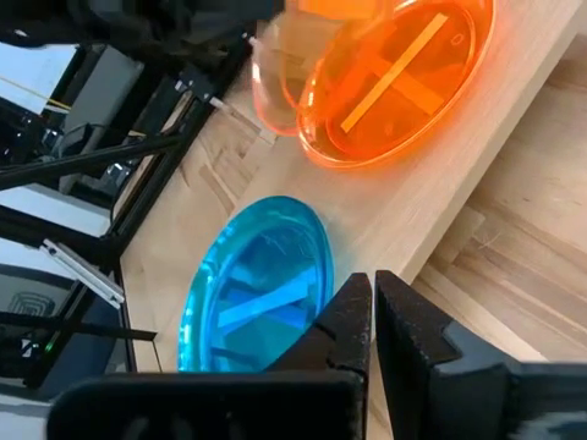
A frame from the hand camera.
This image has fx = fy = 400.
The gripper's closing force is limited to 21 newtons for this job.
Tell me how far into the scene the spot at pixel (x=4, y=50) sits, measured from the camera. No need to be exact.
around 2.82 metres
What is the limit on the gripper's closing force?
21 newtons
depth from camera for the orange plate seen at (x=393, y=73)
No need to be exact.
around 0.27 metres
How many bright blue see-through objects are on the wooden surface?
One
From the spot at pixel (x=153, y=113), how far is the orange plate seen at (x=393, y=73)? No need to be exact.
around 0.81 metres
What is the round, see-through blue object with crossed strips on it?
A plate or shallow dish
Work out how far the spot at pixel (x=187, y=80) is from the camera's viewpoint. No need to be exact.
around 0.66 metres
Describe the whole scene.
A see-through blue dish and a see-through orange dish, each marked with crossed strips, rest on a light wooden surface. Black gripper parts show at the edges, and a pale see-through item is beside the orange dish. Dark frame bars and other equipment are visible on the left.
